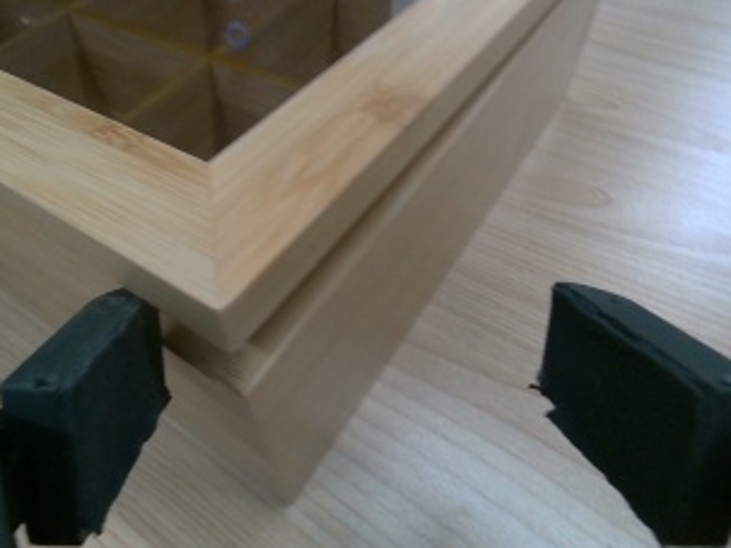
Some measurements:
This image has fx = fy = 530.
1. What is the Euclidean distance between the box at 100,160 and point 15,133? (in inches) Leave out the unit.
0.8
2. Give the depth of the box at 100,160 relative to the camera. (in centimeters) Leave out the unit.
8.8
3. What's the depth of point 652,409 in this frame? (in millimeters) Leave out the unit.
74
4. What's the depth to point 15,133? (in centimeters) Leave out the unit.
9.2
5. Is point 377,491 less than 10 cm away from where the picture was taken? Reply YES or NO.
NO
